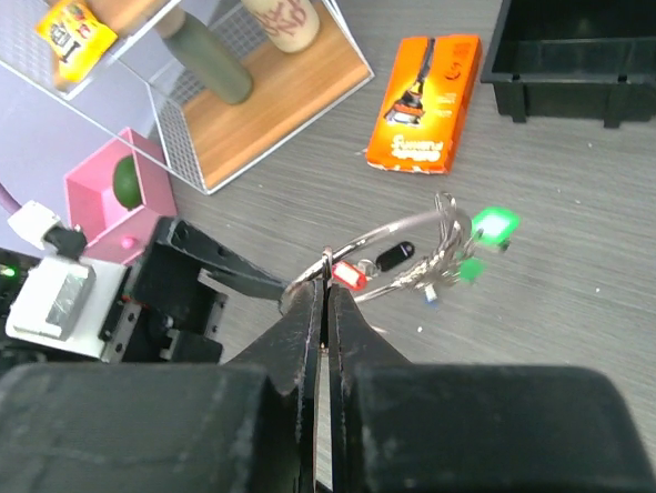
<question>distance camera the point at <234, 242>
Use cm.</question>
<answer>~61.0cm</answer>
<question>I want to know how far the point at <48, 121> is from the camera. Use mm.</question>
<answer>~688mm</answer>
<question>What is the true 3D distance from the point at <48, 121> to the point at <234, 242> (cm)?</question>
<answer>~37.7cm</answer>
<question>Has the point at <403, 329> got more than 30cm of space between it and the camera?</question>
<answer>Yes</answer>
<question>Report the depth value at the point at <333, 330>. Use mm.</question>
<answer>~101mm</answer>
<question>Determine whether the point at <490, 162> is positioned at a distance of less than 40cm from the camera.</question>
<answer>No</answer>
